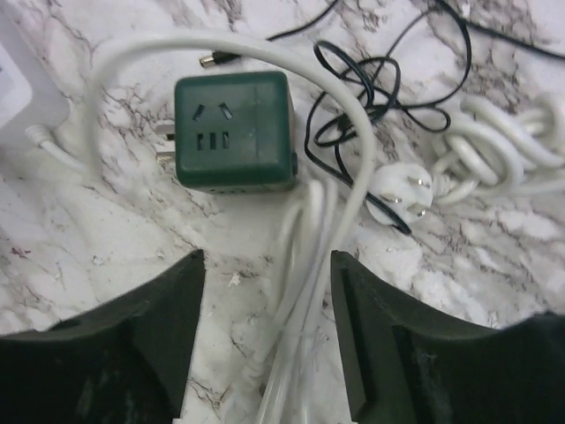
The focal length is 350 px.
Between point (273, 367) and point (90, 399), the more distant from the lens is point (273, 367).
By my estimate, point (510, 319) is 207 mm from the camera.
Between point (510, 319) and point (90, 399), the distance is 227 mm.
Of point (184, 366) and point (444, 32), the more remote from the camera is point (444, 32).
The camera's distance to point (94, 18) comes out to 238 mm.
The distance between the lens and point (332, 155) is 220 mm.
